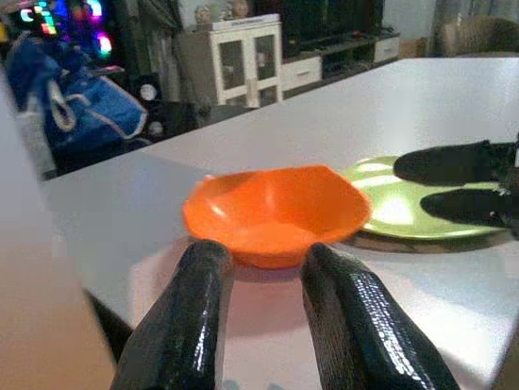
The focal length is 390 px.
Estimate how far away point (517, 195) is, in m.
0.223
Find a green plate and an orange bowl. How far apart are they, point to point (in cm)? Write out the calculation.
Green plate: pixel (399, 216), depth ≈ 41.9 cm
Orange bowl: pixel (267, 214), depth ≈ 44.1 cm
Difference across the image ≈ 14.2 cm
Depth difference = 44.1 - 41.9 = 2.2 cm
Total distance = sqrt(difference across the image^2 + depth difference^2) = sqrt(14.2^2 + 2.2^2) = 14.4 cm
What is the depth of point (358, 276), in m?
0.075
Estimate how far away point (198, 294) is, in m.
0.072
